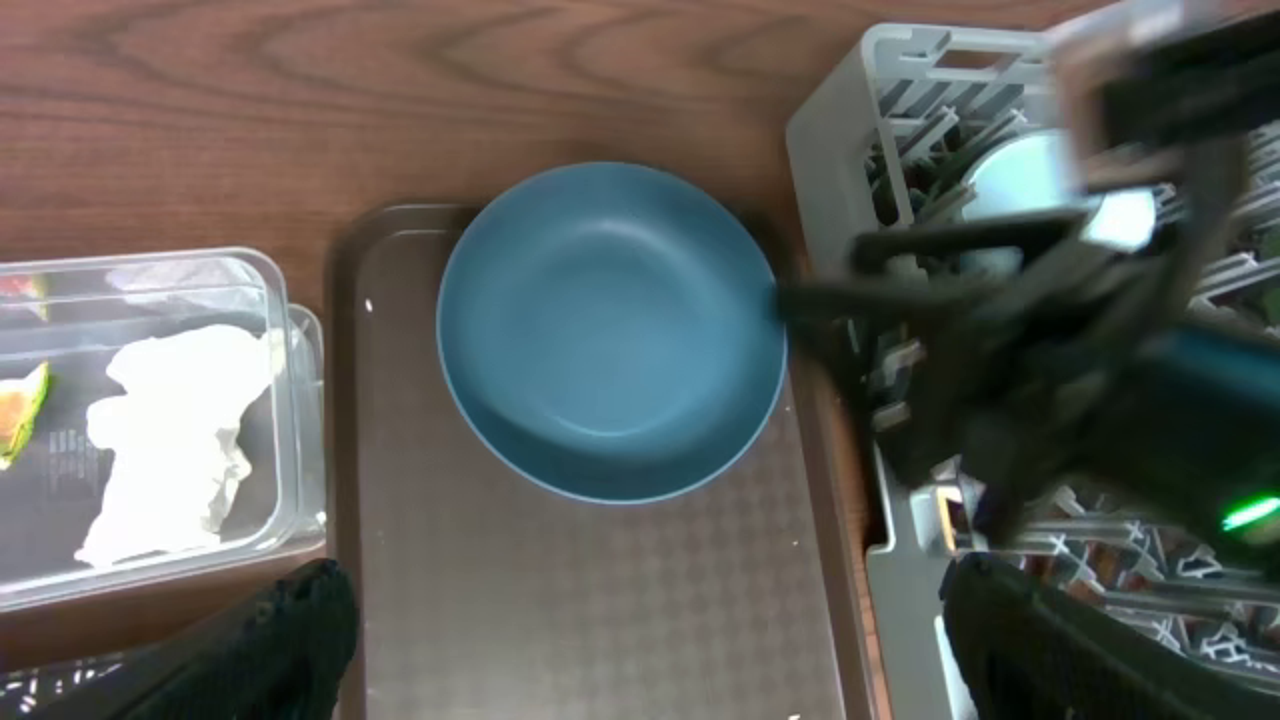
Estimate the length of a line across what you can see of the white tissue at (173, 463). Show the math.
Real size ≈ 10.8 cm
Opposite edges: (166, 553), (184, 333)
Apparent size = √((184 − 166)² + (553 − 333)²) = 221 px
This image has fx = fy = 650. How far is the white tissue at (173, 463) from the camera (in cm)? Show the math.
Depth = focal length × real size ÷ apparent size = 650 × 10.8 ÷ 221 = 31.8 cm
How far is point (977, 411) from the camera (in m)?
0.162
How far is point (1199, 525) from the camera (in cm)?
14.9
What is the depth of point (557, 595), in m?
0.372
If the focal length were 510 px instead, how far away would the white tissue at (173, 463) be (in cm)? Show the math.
Depth = focal length × real size ÷ apparent size = 510 × 10.8 ÷ 221 = 24.9 cm
